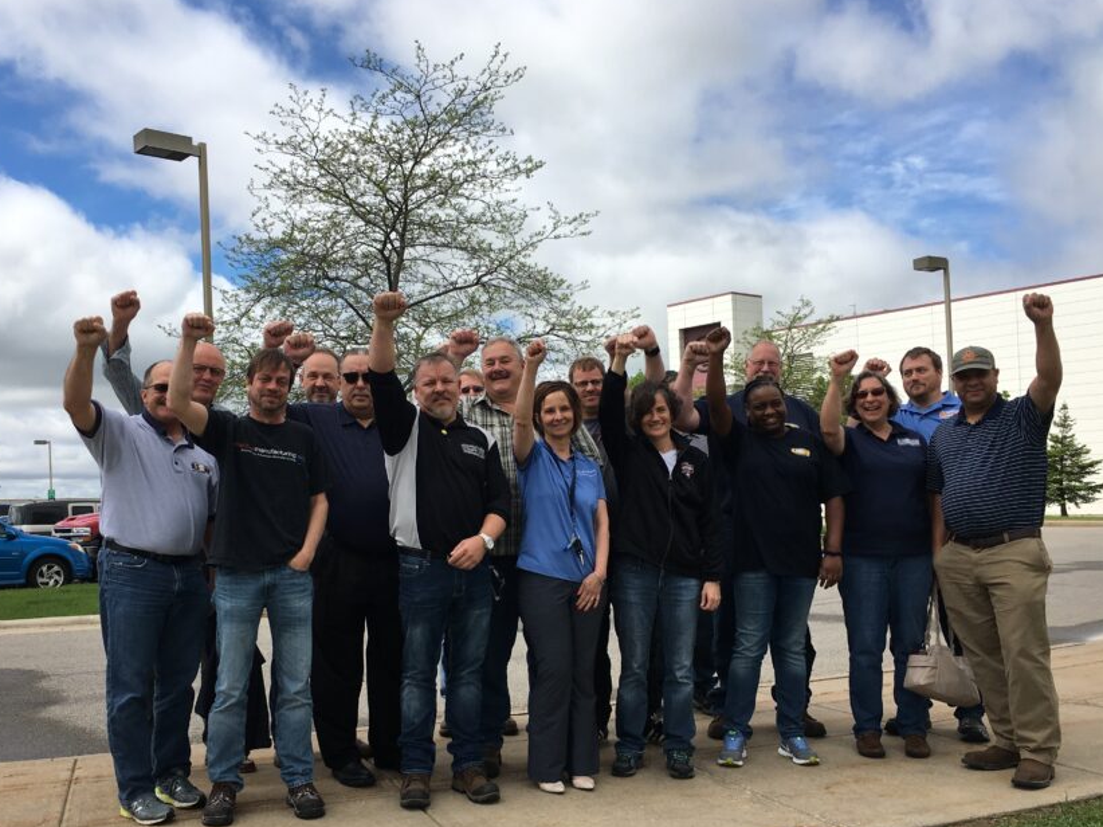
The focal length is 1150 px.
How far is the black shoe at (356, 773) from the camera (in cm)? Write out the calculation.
Opposite edges: (331, 774), (375, 774)
True size across the view ≈ 18.9 cm
Size in pixels = 375 − 331 = 44 px
Depth = focal length × true size / size in pixels = 1150 × 18.9 / 44 = 494.0 cm
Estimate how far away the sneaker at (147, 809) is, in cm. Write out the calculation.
Opposite edges: (121, 814), (171, 806)
True size across the view ≈ 20.0 cm
Size in pixels = √((171 − 121)² + (814 − 806)²) = 51 px
Depth = focal length × true size / size in pixels = 1150 × 20.0 / 51 = 451.0 cm
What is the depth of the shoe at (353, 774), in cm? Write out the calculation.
Opposite edges: (331, 774), (375, 774)
True size across the view ≈ 18.6 cm
Size in pixels = 375 − 331 = 44 px
Depth = focal length × true size / size in pixels = 1150 × 18.6 / 44 = 486.1 cm
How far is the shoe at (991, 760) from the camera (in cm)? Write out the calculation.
Opposite edges: (962, 758), (1021, 758)
True size across the view ≈ 24.4 cm
Size in pixels = 1021 − 962 = 59 px
Depth = focal length × true size / size in pixels = 1150 × 24.4 / 59 = 475.6 cm
